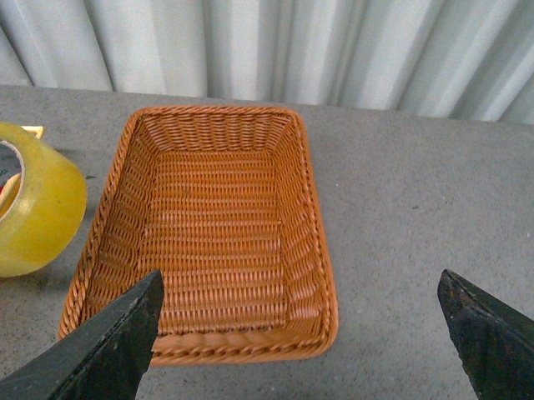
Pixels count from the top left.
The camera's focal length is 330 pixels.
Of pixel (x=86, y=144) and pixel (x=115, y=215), pixel (x=115, y=215) is higher.
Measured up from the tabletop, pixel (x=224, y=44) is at 92 mm.
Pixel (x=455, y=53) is 112 mm above the tabletop.
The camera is 351 mm above the tabletop.
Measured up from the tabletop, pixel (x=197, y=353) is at 64 mm.
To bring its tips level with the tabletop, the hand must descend 260 mm.
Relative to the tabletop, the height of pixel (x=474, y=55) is 117 mm.
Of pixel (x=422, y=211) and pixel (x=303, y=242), pixel (x=303, y=242) is higher.
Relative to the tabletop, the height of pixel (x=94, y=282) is 51 mm.
